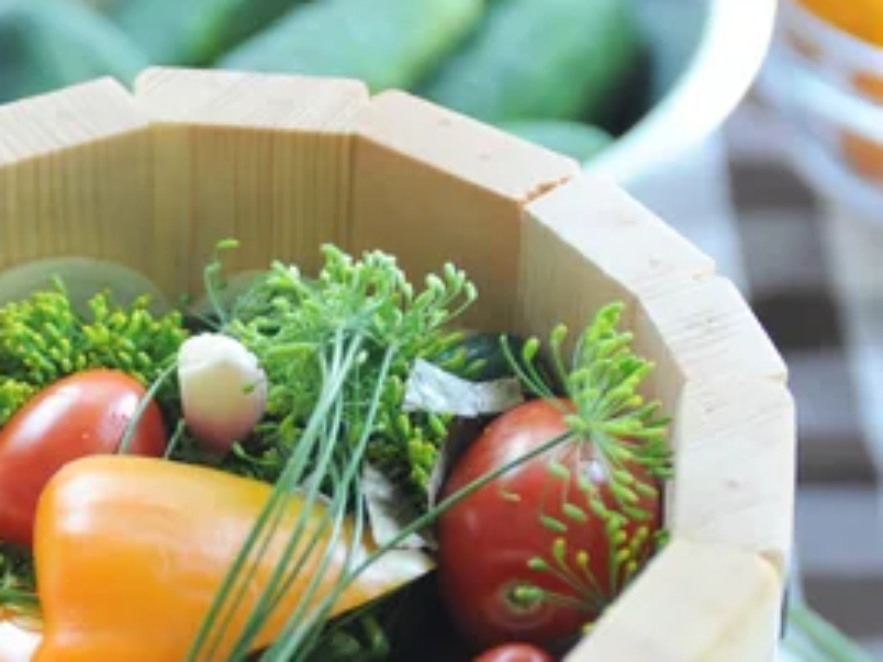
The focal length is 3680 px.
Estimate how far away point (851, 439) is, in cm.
108.2
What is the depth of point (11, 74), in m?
1.020
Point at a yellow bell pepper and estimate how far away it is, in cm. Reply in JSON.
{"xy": [163, 571], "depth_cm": 71.9}
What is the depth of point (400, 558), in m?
0.742
